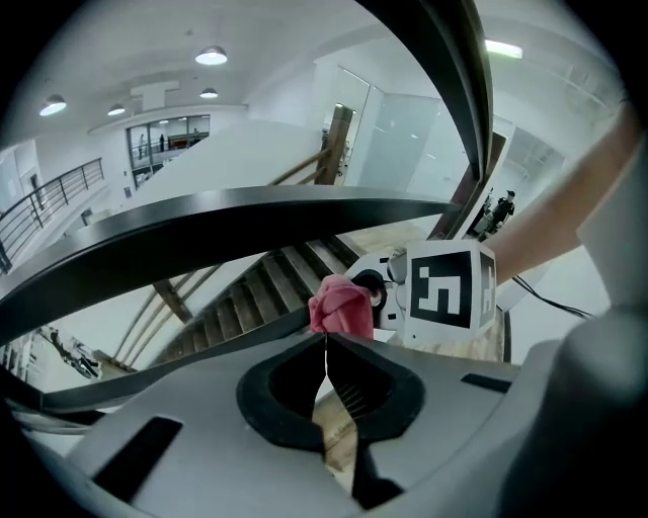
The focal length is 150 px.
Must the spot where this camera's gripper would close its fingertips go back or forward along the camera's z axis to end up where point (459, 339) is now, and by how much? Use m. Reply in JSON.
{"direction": "back", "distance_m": 0.029}

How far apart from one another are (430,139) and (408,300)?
3.50m

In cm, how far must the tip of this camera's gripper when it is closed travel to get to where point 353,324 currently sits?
8.8

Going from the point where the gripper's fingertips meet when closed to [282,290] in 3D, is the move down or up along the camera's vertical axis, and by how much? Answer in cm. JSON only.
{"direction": "down", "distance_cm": 26.7}

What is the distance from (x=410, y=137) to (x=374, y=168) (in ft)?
3.49

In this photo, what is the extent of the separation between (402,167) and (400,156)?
0.807 feet

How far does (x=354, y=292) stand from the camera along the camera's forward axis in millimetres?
192

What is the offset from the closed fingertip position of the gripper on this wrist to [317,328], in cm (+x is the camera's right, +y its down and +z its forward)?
(-2.2, 4.7, 10.6)

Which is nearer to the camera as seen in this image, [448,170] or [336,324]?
[336,324]

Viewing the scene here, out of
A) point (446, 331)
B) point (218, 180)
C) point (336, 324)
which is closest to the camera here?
point (446, 331)

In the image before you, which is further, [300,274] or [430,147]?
[430,147]

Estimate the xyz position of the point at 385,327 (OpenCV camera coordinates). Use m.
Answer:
(0.072, 0.083, 0.174)

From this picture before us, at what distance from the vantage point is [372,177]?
330.7 cm

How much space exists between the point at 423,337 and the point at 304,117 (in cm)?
308.6

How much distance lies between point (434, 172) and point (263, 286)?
3363 mm

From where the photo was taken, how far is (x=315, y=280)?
1.57 meters

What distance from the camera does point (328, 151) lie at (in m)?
1.52

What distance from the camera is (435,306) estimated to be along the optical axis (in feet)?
0.34

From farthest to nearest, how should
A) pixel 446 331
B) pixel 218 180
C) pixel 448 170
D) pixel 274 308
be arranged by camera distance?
pixel 448 170
pixel 274 308
pixel 218 180
pixel 446 331

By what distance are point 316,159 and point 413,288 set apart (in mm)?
1823

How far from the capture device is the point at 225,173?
113.2 centimetres

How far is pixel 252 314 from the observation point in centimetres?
157.3

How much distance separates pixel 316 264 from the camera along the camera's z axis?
66.77 inches

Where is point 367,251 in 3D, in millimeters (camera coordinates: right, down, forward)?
(435, -97, 1625)

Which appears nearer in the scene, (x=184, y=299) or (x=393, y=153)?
(x=184, y=299)

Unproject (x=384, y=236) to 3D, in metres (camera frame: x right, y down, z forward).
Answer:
(0.794, -0.334, 2.036)

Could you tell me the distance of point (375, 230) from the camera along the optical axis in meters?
2.11
